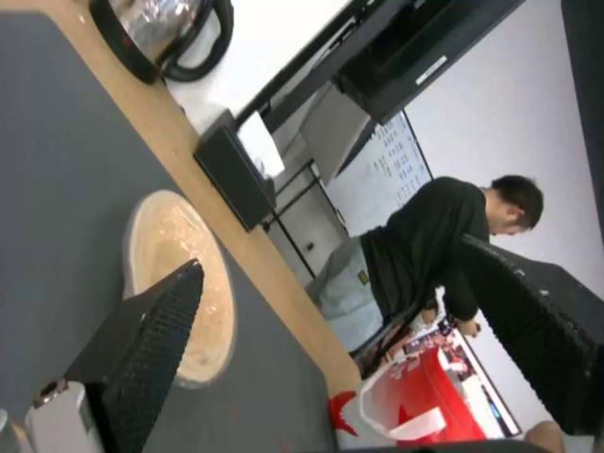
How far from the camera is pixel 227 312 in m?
0.394

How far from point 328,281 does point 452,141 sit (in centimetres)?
191.8

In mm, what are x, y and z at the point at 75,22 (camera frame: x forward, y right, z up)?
(496, -371, 255)

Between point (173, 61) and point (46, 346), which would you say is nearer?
point (46, 346)

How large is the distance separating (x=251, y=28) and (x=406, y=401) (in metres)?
0.681

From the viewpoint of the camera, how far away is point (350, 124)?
1.705 m

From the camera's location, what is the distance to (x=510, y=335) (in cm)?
9.1

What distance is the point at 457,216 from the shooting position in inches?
51.21

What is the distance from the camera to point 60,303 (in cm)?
26.9

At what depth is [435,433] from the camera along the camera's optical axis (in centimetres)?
49.4

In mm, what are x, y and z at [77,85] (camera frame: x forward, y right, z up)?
(425, -316, 151)

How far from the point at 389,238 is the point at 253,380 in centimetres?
109.5

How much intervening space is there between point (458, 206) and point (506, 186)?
231 mm

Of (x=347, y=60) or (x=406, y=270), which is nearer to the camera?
(x=347, y=60)

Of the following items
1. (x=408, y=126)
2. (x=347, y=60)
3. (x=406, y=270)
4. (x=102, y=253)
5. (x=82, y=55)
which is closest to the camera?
(x=102, y=253)

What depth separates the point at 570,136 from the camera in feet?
8.997

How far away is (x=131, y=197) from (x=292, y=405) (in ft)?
1.228

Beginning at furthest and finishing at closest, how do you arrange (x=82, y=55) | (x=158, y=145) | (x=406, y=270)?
(x=406, y=270)
(x=158, y=145)
(x=82, y=55)

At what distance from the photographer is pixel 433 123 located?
2.724 meters

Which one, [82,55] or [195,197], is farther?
[195,197]

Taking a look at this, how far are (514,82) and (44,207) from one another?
10.764 ft

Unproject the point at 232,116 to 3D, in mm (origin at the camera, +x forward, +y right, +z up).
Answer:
(762, -172, 212)

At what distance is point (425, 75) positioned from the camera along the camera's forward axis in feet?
2.379
